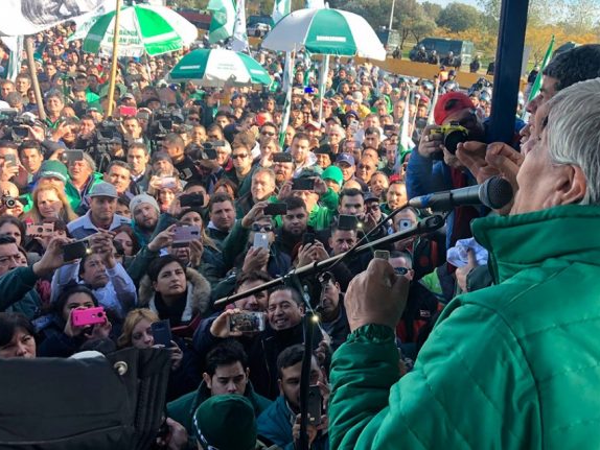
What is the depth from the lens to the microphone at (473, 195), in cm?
155.2
